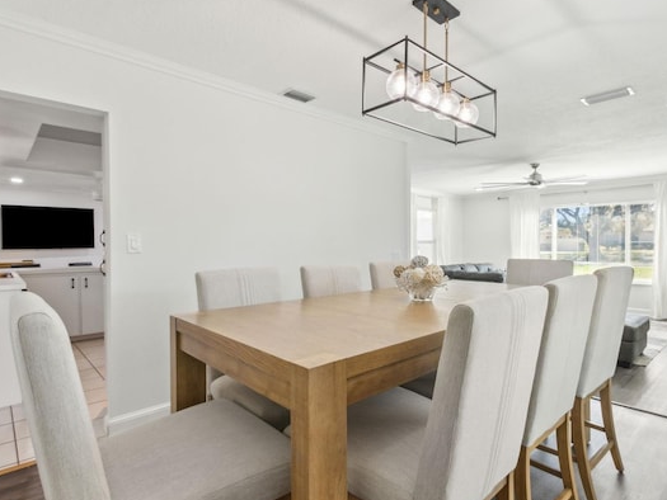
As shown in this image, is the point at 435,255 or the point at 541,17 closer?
the point at 541,17

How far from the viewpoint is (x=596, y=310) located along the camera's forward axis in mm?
1601

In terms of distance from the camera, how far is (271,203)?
3.13 meters

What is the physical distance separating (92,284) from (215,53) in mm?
3611

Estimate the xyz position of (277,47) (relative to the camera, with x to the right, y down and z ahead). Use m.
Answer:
(-0.33, -1.20, 2.30)

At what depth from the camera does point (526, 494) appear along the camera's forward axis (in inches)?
51.7

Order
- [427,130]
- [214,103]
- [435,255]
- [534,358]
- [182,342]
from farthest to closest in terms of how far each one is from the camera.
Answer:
[435,255], [427,130], [214,103], [182,342], [534,358]

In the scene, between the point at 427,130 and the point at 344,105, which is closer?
the point at 344,105

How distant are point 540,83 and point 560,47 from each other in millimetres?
507

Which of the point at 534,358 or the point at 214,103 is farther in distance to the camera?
the point at 214,103

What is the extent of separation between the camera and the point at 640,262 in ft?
21.6

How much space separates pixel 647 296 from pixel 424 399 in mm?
7066

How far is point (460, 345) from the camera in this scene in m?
0.83

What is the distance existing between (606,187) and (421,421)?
24.0 feet

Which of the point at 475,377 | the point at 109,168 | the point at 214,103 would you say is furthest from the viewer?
the point at 214,103

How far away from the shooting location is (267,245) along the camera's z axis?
10.3ft

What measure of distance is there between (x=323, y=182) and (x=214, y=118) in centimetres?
110

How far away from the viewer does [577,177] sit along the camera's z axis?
20.2 ft

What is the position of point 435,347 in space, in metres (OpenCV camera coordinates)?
(0.35, 0.34, 1.34)

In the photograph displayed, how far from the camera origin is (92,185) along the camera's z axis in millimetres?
6167

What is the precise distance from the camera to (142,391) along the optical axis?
248 cm

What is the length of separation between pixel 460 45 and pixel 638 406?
281 centimetres

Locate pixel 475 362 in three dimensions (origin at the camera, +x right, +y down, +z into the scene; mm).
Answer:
(311, 246, 846)
